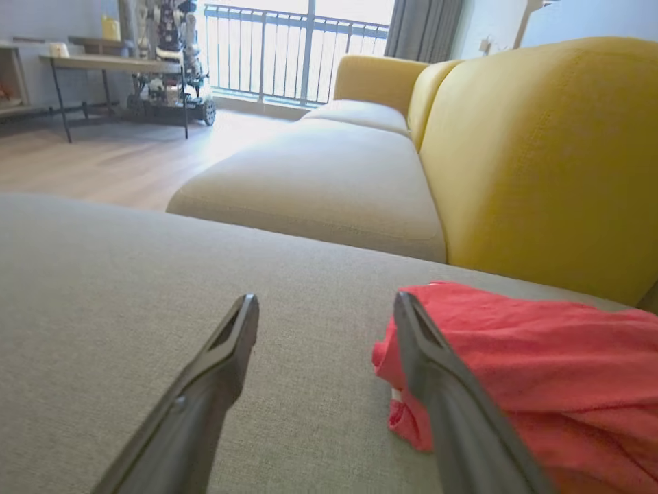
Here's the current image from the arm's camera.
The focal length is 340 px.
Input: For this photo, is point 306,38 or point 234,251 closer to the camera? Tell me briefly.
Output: Point 234,251 is closer to the camera.
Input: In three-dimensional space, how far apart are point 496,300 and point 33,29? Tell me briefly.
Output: The distance is about 3.332 m.
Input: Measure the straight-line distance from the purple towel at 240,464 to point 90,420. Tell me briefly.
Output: There isn't a purple towel in this view.
